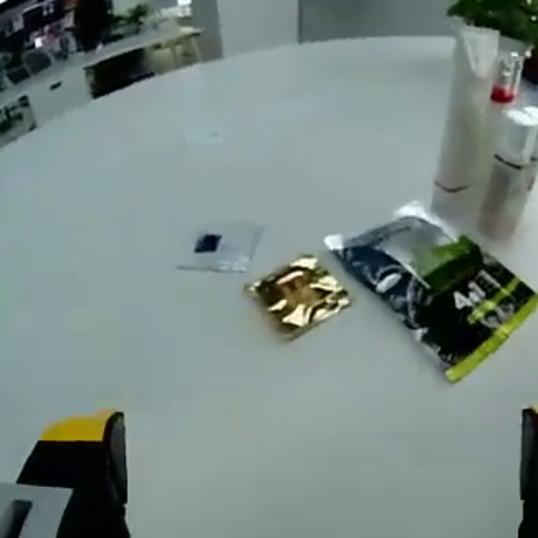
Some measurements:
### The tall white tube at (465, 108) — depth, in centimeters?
Approx. 24.9 cm

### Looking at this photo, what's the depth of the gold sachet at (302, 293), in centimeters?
Approx. 26.8 cm

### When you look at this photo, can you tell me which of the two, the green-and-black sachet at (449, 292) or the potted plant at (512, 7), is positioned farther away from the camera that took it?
The potted plant

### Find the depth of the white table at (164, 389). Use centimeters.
Approx. 21.2 cm

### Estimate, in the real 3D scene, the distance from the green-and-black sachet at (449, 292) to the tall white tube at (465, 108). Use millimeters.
Approx. 152 mm

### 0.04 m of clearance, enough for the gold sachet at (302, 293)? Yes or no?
No

